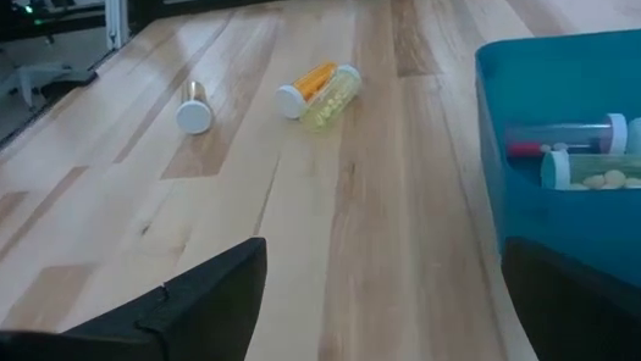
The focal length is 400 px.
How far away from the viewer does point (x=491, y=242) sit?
197 millimetres.
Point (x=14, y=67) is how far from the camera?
2995 millimetres.
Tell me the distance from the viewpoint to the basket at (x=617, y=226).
136 millimetres.
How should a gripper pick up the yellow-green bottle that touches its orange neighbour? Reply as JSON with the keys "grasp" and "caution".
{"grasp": "close gently across the middle of the bottle's body", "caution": "avoid knocking the orange bottle and making it roll"}
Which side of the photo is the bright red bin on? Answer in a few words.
The right, but it's blue.
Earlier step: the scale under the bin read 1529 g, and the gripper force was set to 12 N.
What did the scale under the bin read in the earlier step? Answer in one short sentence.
The scale read 1529 g.
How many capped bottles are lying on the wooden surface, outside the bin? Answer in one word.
Three
